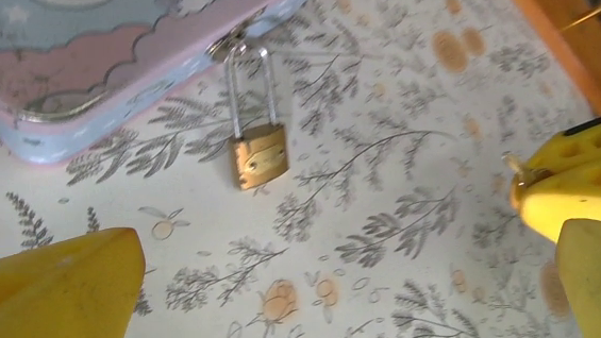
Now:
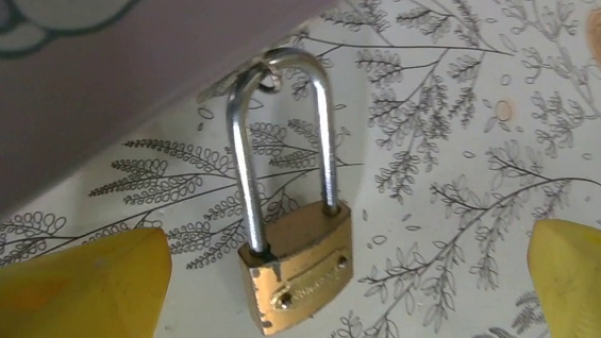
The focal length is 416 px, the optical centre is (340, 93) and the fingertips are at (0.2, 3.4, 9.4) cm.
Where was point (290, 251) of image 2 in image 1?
[254, 137]
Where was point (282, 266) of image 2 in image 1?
[251, 143]
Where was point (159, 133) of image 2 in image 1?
[180, 93]
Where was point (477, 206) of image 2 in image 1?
[365, 143]
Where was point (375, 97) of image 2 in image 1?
[295, 80]
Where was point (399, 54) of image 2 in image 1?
[308, 57]
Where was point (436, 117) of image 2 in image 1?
[333, 92]
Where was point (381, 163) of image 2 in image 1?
[301, 115]
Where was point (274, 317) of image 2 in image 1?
[248, 176]
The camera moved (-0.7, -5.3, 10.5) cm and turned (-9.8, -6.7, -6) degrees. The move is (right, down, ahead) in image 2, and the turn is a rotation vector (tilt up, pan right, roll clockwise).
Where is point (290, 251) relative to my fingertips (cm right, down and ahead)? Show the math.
In image 1: (254, 137)
Lens distortion: small
Without the rotation = (254, 137) rotated by (9.8, 6.7, 6) degrees = (304, 59)
Shift in y = 59 − 251 = -192 px
Pixels from centre = 59 − 93 = -34 px
Depth = (focal length × move down − pixels from centre × move ahead) ÷ shift = (416 × (-5.3) − (-34) × 10.5) ÷ (-192) = (-2204.8 − (-357)) ÷ (-192) = -1847.8 ÷ (-192) = 9.6 cm
Right of the camera = (x − centre x) × depth ÷ focal length = (290 − 340) × 9.6 ÷ 416 = -1.2 cm
Down from the camera = (y − centre y) × depth ÷ focal length = (251 − 93) × 9.6 ÷ 416 = 3.6 cm
Offset = (right, down, depth) − fingertips = (-1.2, 3.6, 9.6) − (0.2, 3.4, 9.4) = (-1.4, 0.2, 0.2) cm
Between the fingers? yes
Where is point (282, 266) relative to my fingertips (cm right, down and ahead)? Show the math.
In image 1: (251, 143)
Lens distortion: small
Without the rotation = (251, 143) rotated by (9.8, 6.7, 6) degrees = (300, 65)
Shift in y = 65 − 266 = -201 px
Pixels from centre = 65 − 93 = -28 px
Depth = (focal length × move down − pixels from centre × move ahead) ÷ shift = (416 × (-5.3) − (-28) × 10.5) ÷ (-201) = (-2204.8 − (-294)) ÷ (-201) = -1910.8 ÷ (-201) = 9.5 cm
Right of the camera = (x − centre x) × depth ÷ focal length = (282 − 340) × 9.5 ÷ 416 = -1.3 cm
Down from the camera = (y − centre y) × depth ÷ focal length = (266 − 93) × 9.5 ÷ 416 = 4.0 cm
Offset = (right, down, depth) − fingertips = (-1.3, 4.0, 9.5) − (0.2, 3.4, 9.4) = (-1.5, 0.6, 0.1) cm
Between the fingers? yes
